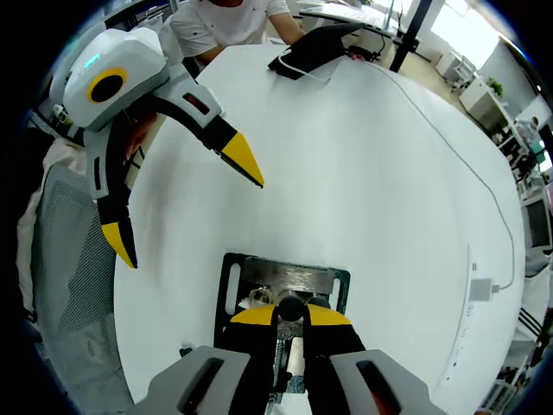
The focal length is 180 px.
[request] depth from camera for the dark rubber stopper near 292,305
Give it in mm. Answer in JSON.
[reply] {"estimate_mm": 119}
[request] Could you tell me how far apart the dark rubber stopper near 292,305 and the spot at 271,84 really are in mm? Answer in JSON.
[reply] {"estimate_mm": 334}
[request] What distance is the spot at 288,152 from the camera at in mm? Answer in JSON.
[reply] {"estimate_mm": 224}
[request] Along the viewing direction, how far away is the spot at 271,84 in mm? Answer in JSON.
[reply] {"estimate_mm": 262}
